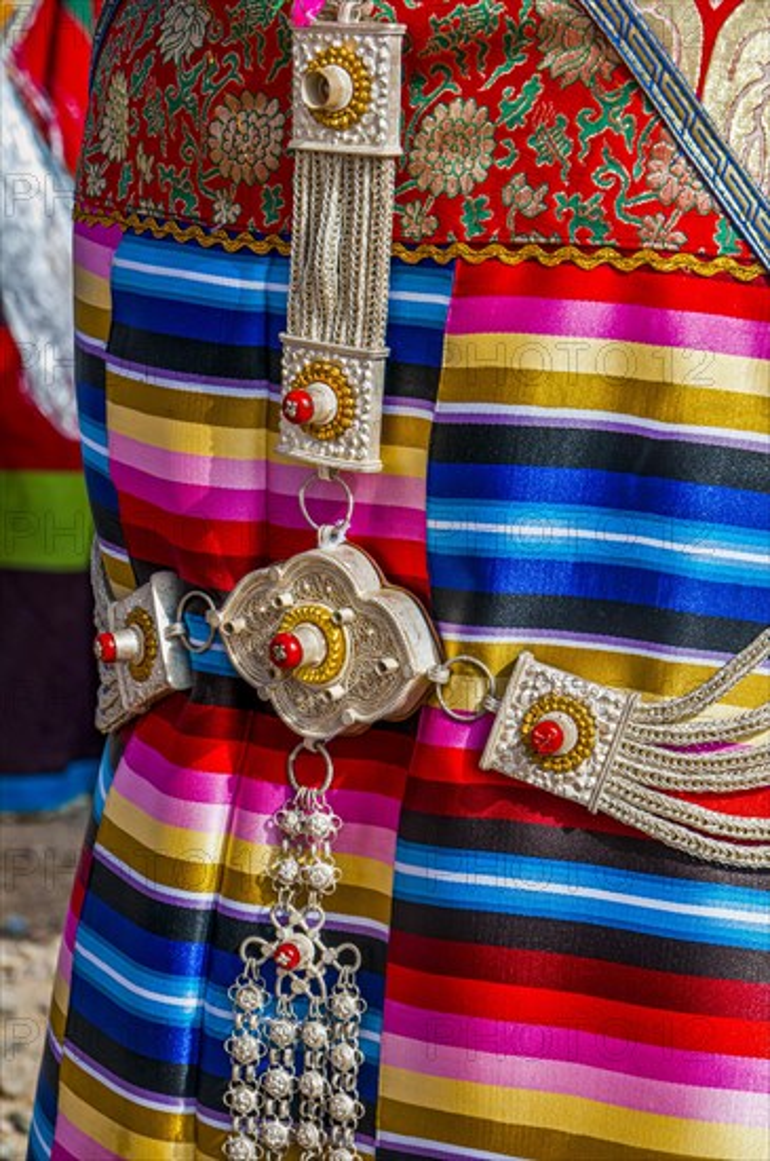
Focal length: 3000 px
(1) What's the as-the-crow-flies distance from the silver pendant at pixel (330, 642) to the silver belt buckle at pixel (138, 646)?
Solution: About 0.13 meters
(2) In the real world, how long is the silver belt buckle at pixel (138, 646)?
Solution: About 0.06 meters
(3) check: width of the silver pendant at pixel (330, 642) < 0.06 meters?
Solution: No
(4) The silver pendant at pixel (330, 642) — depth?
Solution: About 1.24 meters
